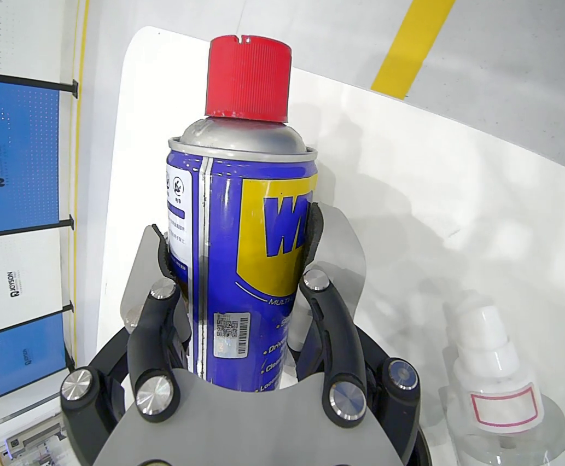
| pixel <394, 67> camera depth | 748 mm |
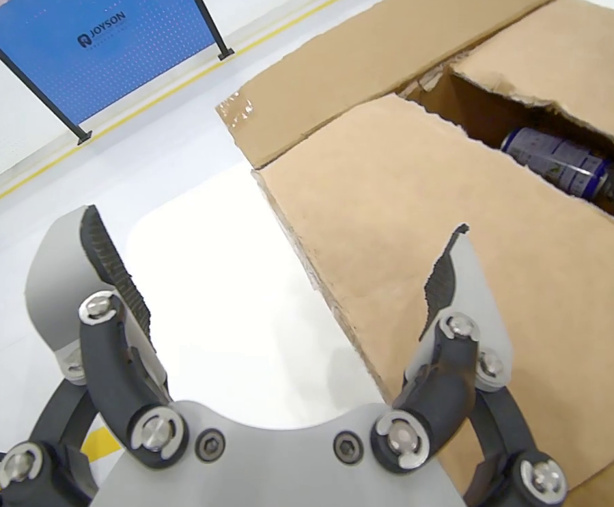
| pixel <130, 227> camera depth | 1671 mm |
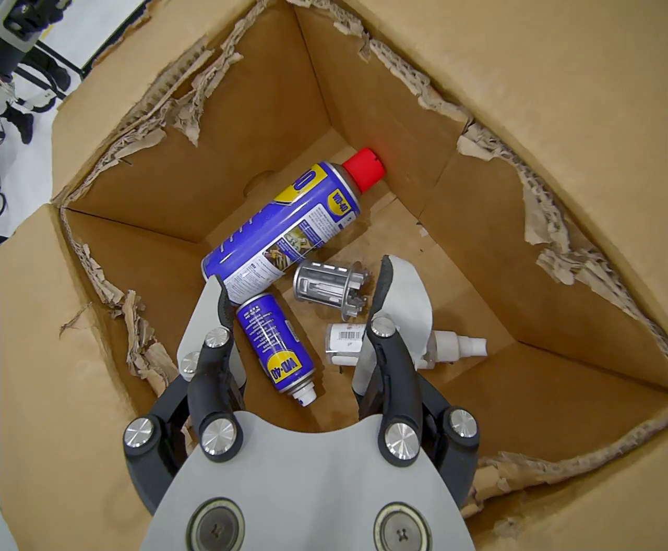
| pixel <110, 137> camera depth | 172 mm |
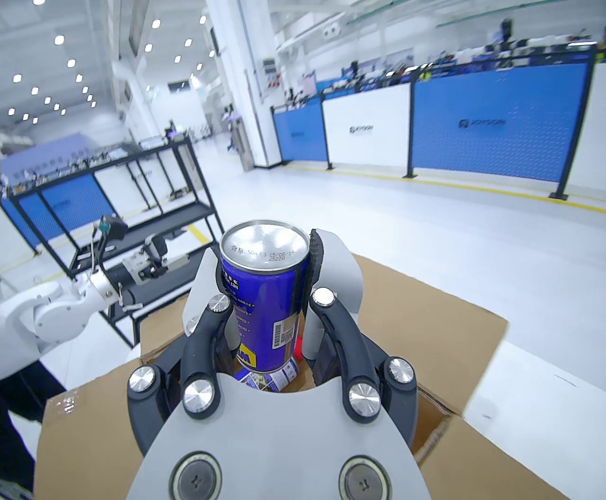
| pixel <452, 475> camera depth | 157 mm |
